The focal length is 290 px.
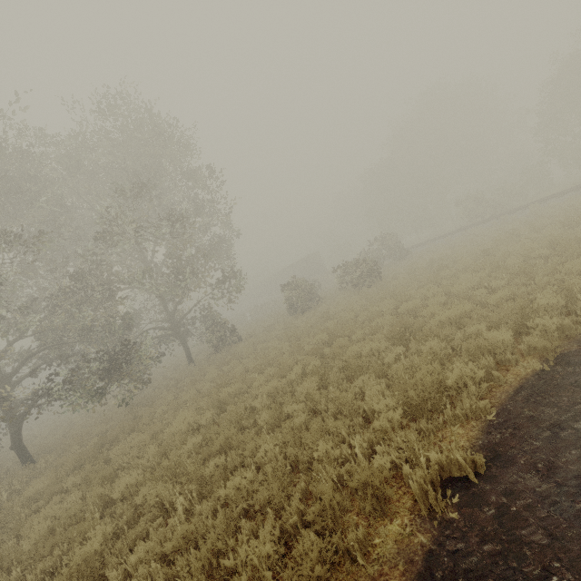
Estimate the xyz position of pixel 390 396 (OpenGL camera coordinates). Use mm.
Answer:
(2014, -2123, -5832)

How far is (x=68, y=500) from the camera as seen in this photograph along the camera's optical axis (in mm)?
7520

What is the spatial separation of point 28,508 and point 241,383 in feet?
21.8

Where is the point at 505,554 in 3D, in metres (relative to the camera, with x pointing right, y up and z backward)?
(2.06, -2.53, -2.79)

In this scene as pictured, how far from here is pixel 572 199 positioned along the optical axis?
17.1 metres

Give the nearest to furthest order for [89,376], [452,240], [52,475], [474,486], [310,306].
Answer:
[474,486]
[52,475]
[89,376]
[310,306]
[452,240]

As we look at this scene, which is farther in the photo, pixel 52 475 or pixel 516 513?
pixel 52 475

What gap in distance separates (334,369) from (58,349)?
14669 mm

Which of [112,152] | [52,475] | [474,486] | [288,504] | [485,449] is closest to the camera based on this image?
[474,486]

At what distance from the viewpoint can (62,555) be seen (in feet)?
17.6

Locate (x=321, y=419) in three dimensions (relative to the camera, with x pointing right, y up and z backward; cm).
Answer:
(69, -284, -637)

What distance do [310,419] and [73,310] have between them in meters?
13.1

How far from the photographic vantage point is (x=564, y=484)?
10.4 ft

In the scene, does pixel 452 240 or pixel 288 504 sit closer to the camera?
pixel 288 504

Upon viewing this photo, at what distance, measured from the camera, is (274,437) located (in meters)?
5.90

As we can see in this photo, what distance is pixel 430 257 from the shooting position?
66.5ft

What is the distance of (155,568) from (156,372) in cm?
2320

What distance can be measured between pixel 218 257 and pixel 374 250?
14972 millimetres

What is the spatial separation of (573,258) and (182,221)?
1524 centimetres

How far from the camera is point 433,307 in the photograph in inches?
348

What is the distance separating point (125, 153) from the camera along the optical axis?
1741 centimetres

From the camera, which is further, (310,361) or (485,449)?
(310,361)

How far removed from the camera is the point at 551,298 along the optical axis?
6332mm
